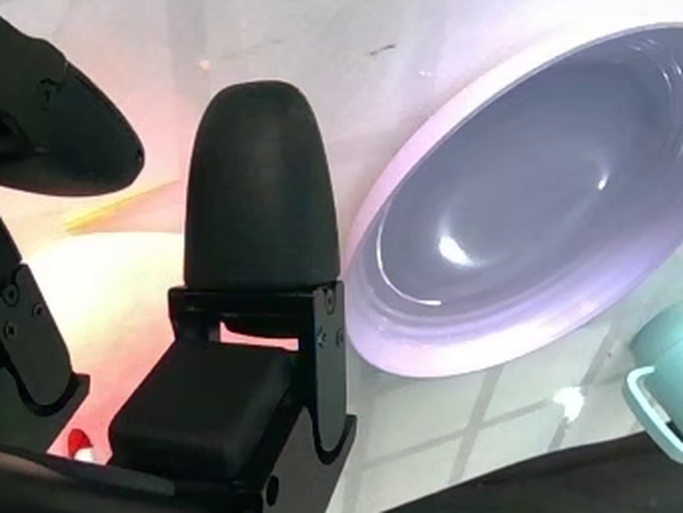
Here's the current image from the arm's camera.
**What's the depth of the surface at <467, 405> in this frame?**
52.5 cm

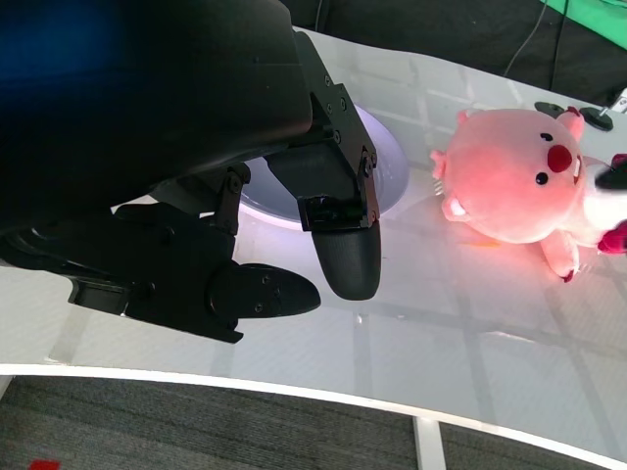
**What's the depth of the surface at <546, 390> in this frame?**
27.9 cm

